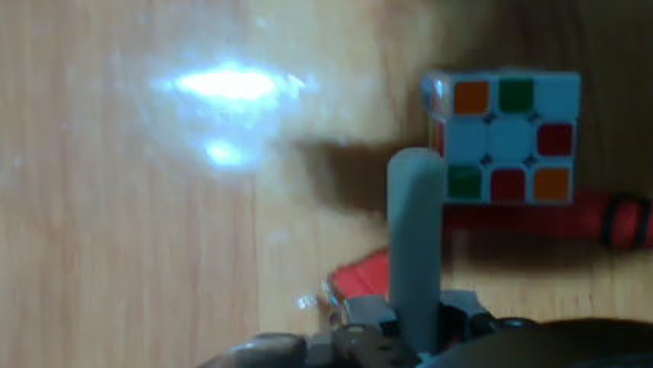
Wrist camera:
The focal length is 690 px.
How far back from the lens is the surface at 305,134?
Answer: 356mm.
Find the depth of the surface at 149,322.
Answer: 375mm.
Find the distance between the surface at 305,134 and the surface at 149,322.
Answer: 134mm.
